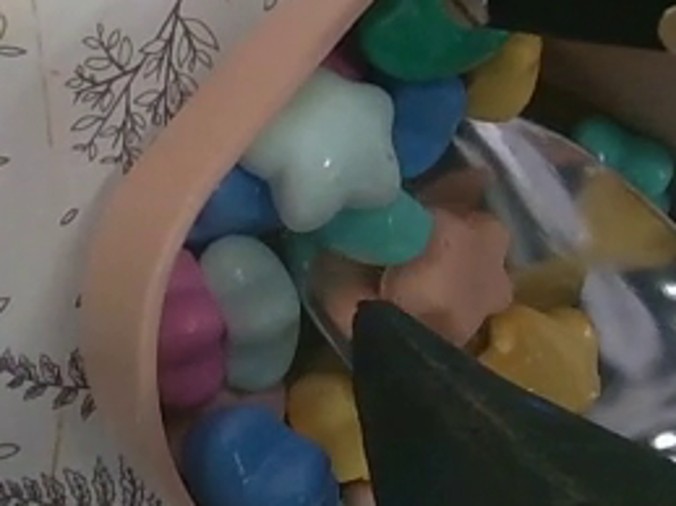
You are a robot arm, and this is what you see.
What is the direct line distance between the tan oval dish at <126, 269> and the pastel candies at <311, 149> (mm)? 30 millimetres
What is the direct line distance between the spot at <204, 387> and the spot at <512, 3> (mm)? 81 millimetres
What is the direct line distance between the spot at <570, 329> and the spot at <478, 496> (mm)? 84 millimetres
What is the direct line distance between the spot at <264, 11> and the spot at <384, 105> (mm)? 35 millimetres
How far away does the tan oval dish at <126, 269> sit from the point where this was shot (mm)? 137 millimetres
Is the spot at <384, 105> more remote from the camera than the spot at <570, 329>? no
